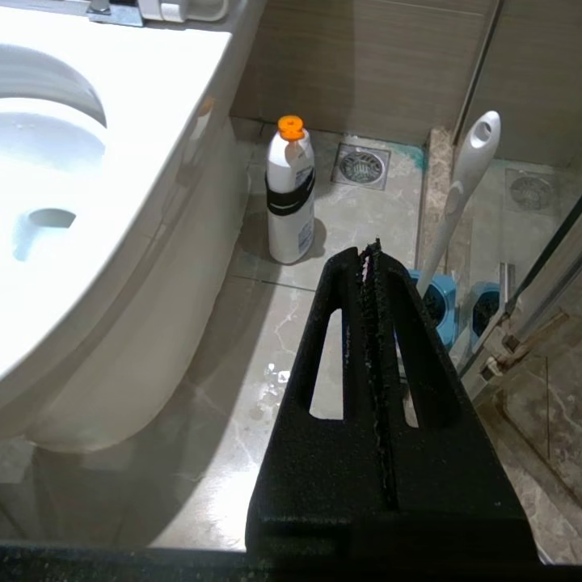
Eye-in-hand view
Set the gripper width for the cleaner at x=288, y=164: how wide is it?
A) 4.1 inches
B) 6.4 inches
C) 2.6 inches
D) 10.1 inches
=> C) 2.6 inches
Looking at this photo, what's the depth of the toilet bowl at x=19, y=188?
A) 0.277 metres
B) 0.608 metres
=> B) 0.608 metres
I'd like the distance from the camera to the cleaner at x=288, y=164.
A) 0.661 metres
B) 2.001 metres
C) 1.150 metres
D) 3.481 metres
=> A) 0.661 metres
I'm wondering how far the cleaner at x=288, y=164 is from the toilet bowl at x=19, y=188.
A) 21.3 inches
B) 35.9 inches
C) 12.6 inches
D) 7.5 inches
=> C) 12.6 inches
